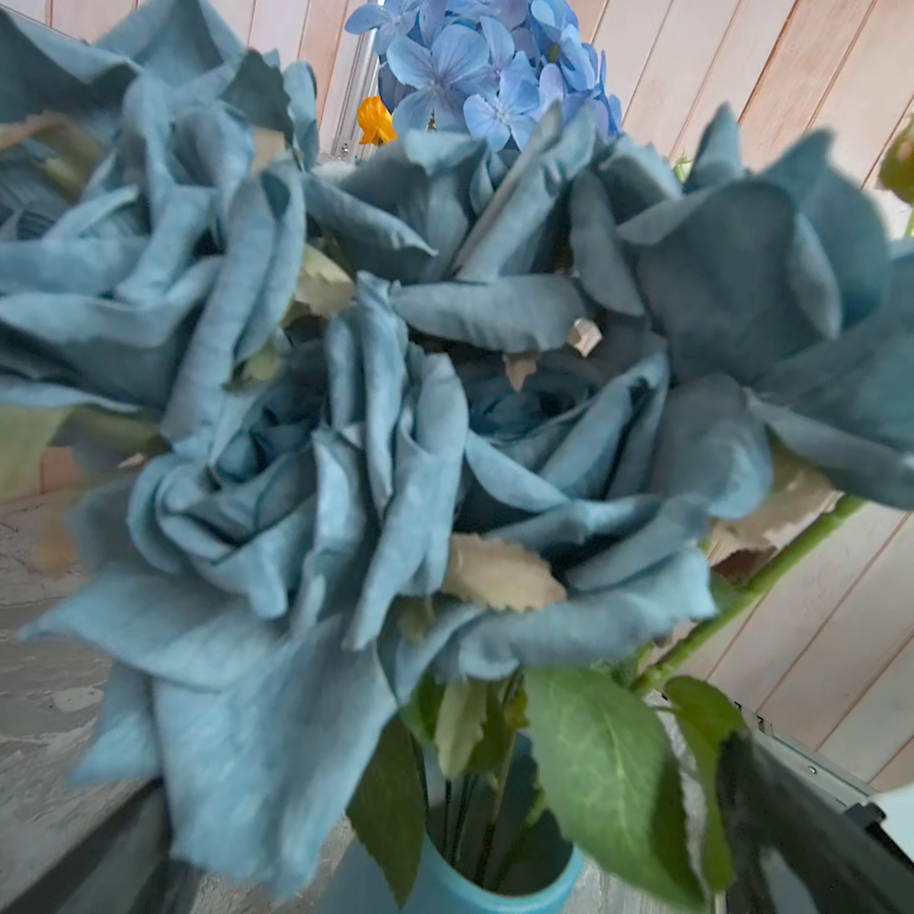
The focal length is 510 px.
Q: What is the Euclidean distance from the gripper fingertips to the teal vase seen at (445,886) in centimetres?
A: 9.9
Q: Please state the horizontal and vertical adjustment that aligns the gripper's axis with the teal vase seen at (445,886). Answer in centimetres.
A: 0.5 left, then 9.5 down
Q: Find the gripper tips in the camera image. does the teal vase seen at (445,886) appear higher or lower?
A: lower
